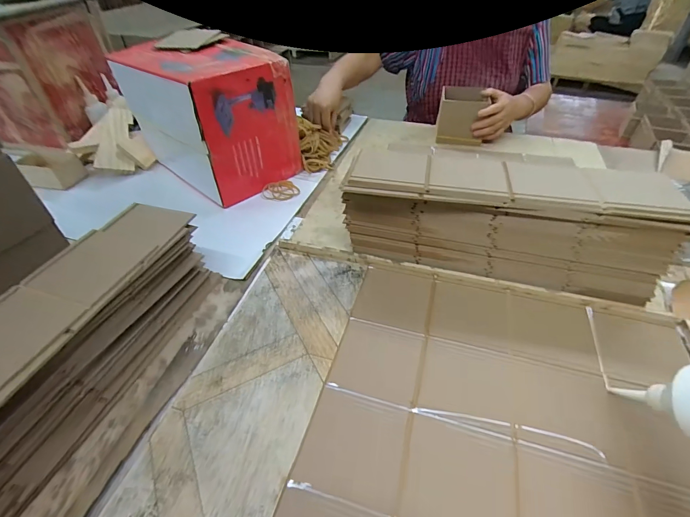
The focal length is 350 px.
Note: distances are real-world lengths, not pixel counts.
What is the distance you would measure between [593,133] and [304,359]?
156.3cm

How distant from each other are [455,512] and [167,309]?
43.3 cm

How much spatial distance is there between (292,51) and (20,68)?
1.859m

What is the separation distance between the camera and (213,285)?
1.889 ft

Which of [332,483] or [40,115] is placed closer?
[332,483]

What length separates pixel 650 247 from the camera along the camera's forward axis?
45.6 cm

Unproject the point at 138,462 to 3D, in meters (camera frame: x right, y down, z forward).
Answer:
(-0.221, 0.219, 0.379)

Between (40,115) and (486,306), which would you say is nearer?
(486,306)

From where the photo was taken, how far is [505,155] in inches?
34.94

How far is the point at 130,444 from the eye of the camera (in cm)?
40.0

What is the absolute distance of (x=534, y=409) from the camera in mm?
415

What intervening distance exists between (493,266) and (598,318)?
156mm

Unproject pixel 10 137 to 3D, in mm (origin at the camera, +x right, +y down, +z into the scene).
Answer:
(-976, -354, 1032)

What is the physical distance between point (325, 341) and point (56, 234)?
1.497 ft

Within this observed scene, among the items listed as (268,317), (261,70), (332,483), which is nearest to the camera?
(332,483)

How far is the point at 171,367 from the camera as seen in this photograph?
0.475 meters

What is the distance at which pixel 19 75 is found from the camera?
0.832 m

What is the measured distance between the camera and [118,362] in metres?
0.447

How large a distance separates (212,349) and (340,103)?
688 mm

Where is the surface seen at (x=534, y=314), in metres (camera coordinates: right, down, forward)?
(0.274, 0.081, 0.513)

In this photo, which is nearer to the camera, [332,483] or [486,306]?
[332,483]

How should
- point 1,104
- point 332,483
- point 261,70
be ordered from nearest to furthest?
point 332,483
point 261,70
point 1,104

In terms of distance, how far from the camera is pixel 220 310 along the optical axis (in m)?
0.542
